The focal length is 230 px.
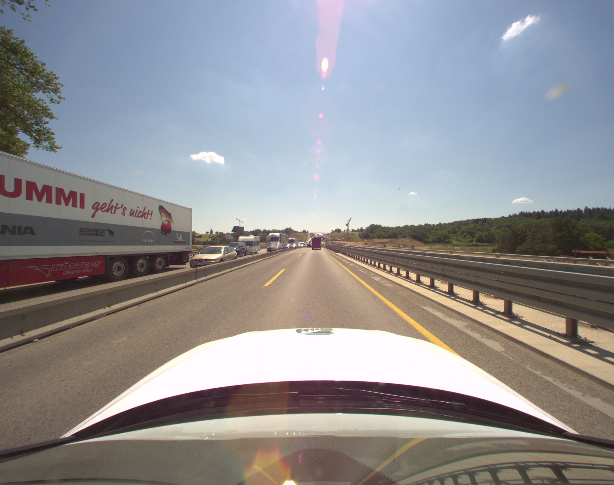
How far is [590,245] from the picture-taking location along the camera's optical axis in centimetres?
7390

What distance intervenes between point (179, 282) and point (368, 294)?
6248 mm

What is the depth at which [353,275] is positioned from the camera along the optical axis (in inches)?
417

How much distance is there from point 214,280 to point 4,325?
243 inches

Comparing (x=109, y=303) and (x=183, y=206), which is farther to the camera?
(x=183, y=206)

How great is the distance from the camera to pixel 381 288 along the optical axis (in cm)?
767

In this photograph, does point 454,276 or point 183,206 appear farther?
point 183,206

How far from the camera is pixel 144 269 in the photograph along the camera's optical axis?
37.0 ft

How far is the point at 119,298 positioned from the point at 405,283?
8.32 meters

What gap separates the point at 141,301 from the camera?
5916mm

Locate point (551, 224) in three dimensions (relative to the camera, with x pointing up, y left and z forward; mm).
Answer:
(5521, -80950, 77362)

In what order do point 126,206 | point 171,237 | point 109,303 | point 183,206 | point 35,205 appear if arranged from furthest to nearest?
point 183,206 → point 171,237 → point 126,206 → point 35,205 → point 109,303

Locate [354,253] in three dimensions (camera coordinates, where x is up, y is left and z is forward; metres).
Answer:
(-1.10, -3.77, 20.27)

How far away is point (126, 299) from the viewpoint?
557 centimetres

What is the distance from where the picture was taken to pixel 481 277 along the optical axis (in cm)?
493

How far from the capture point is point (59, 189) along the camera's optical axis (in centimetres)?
735

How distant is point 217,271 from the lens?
10.8 meters

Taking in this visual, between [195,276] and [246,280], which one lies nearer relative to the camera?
[195,276]

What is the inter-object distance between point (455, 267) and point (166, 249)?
13.6 m

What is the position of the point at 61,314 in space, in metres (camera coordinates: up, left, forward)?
(-1.29, 4.49, 4.12)

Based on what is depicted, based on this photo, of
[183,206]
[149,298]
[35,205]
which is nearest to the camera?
[149,298]

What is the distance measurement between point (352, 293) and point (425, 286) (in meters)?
2.56

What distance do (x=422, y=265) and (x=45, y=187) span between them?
12.1 m
